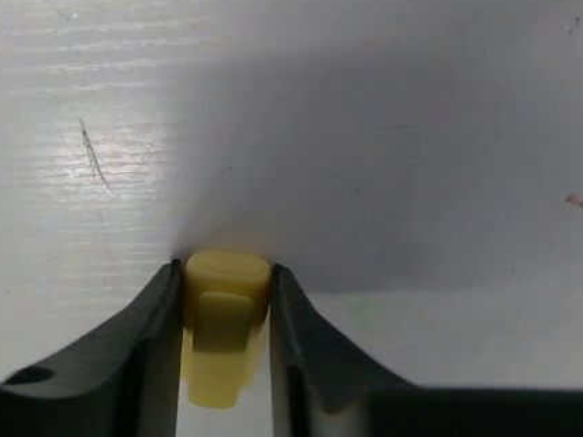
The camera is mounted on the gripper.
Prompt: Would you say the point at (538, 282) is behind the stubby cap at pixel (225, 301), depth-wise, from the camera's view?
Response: yes

